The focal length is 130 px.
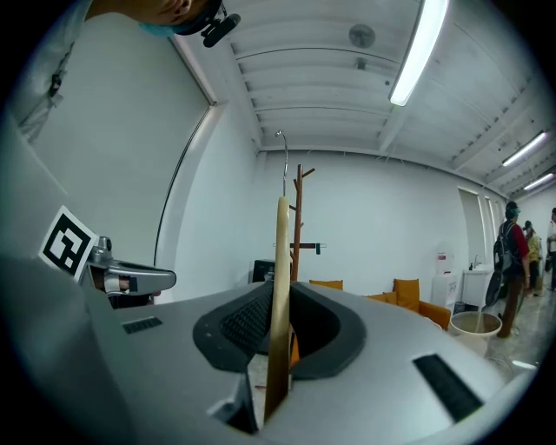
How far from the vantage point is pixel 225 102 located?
1100 millimetres

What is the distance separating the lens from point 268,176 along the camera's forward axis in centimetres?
202.1

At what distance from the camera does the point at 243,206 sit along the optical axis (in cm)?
172.8

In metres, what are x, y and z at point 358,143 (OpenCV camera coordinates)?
(1.237, -1.190, 1.736)

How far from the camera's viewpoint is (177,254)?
0.723 metres

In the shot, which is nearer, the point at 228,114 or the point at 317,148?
the point at 228,114

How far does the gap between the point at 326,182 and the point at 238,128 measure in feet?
4.604

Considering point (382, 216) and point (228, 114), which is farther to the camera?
point (382, 216)

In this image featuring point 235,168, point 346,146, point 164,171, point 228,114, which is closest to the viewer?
point 164,171

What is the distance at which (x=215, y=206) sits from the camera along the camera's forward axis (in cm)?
114.1

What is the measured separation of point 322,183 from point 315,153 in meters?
0.600

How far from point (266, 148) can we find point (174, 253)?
196.7 centimetres

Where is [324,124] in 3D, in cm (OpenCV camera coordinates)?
(64.6, -138.3, 163.2)

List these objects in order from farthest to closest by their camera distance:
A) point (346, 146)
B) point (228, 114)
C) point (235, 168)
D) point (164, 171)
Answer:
point (346, 146) → point (235, 168) → point (228, 114) → point (164, 171)

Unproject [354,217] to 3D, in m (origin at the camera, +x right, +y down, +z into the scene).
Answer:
(1.011, -0.013, 1.642)

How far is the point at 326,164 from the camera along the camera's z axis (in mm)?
1926

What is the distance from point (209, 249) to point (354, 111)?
2.370 metres

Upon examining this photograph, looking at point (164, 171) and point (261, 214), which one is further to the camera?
point (261, 214)

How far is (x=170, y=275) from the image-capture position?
0.157 metres

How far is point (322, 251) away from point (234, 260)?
3.638 ft

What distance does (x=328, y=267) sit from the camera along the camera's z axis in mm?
1532

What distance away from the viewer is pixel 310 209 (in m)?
1.774

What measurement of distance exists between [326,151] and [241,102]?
147.4 cm
